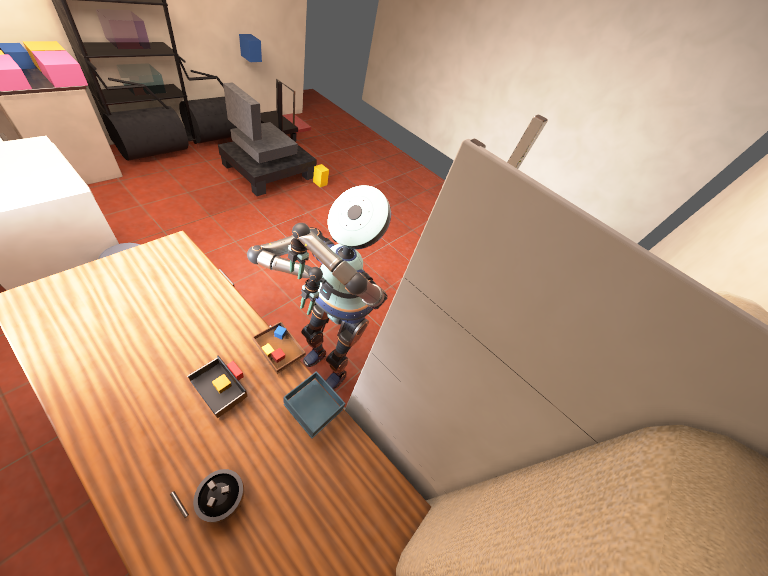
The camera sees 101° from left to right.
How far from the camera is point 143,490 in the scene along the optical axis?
3.696 ft

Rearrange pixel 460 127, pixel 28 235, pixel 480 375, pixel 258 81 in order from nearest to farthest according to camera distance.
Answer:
pixel 480 375, pixel 28 235, pixel 258 81, pixel 460 127

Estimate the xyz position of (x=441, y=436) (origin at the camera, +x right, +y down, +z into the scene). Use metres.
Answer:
(0.198, 0.511, 1.085)

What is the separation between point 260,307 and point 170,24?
292.2 centimetres

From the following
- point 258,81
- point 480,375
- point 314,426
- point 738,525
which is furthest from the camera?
point 258,81

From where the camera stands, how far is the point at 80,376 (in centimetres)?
129.8

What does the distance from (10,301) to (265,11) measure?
4.203 m

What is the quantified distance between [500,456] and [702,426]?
1.684 feet

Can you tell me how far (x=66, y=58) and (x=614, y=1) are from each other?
520.4 centimetres

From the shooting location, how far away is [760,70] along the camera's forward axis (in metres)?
2.935

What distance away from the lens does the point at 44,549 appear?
1.595m

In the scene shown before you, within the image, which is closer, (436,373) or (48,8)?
(436,373)

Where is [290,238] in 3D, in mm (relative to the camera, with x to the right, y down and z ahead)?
(-454, -241, 1533)

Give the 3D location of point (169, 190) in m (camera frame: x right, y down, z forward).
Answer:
(-2.283, -1.038, 3.358)

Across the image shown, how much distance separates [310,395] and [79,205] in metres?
1.983

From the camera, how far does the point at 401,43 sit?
199.17 inches

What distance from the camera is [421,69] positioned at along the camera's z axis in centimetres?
503.9

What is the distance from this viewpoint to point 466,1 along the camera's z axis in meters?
4.213

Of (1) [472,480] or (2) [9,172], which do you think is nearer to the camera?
(1) [472,480]

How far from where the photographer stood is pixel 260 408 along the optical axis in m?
1.386

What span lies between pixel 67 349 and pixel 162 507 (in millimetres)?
803

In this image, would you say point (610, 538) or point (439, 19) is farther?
point (439, 19)

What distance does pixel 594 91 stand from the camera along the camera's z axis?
3.777m
